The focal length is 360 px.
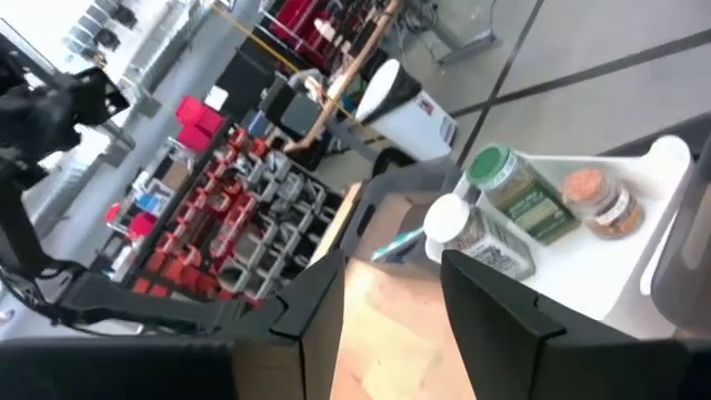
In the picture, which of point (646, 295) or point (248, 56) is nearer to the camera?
point (646, 295)

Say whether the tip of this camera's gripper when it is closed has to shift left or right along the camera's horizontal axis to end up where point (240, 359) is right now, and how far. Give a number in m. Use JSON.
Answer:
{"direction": "left", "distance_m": 0.022}

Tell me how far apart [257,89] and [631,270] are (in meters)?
4.810

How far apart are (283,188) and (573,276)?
80.28 inches

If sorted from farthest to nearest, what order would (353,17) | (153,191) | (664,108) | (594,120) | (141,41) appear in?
(141,41), (353,17), (153,191), (594,120), (664,108)

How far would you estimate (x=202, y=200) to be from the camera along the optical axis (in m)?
2.092

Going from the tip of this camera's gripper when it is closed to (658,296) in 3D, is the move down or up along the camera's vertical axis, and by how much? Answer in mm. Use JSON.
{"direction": "down", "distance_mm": 31}

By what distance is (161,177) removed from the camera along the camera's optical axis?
2.057 m

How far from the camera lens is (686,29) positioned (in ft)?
4.540

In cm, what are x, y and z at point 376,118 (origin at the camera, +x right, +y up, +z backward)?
(11.3, 50.0, -213.3)

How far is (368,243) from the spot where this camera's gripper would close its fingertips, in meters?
0.460

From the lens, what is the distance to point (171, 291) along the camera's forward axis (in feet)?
7.957

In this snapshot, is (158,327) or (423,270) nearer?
(423,270)

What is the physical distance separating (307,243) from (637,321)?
215.7cm

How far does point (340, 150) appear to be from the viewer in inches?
170.72

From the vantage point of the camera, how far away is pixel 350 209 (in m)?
0.769

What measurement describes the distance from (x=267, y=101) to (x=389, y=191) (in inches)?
70.84

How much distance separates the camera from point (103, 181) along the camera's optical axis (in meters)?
3.811

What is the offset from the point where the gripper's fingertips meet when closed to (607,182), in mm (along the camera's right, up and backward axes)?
(180, 34, -163)

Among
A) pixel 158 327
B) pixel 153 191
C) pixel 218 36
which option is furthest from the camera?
pixel 218 36

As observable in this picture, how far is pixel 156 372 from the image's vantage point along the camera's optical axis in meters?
0.036

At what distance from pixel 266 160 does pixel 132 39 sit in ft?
8.497

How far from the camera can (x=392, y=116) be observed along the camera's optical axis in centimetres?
213.7

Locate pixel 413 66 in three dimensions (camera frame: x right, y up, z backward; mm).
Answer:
(588, 1414, -3713)

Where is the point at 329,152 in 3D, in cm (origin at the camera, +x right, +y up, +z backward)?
(-35.8, 64.6, -466.6)

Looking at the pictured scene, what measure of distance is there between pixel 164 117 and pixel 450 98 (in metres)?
3.164

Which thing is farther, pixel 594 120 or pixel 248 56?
pixel 248 56
